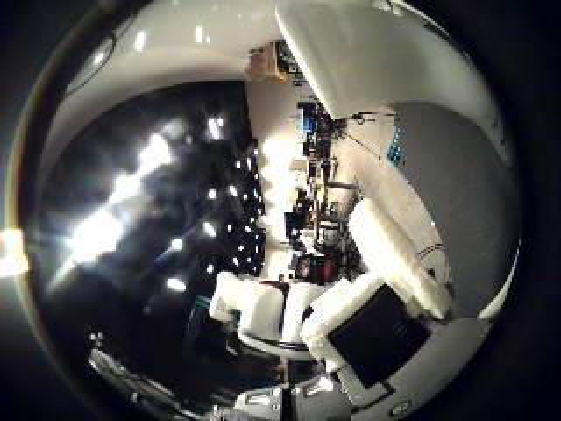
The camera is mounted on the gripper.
which is nearer, the spot at x=183, y=278 or the spot at x=288, y=174

the spot at x=183, y=278

which is nearer, the spot at x=205, y=283 or the spot at x=293, y=121

the spot at x=205, y=283

which is nearer, the spot at x=227, y=139 or the spot at x=279, y=235

the spot at x=227, y=139

I want to know how far the spot at x=184, y=271 is from the camera.

approximately 3.10 m

how far is the spot at x=227, y=139 from the spot at x=183, y=278 in real life

approximately 4.73 m

What is the direct line distance between the spot at x=279, y=235 and the spot at x=288, y=174?

approximately 3.49 m

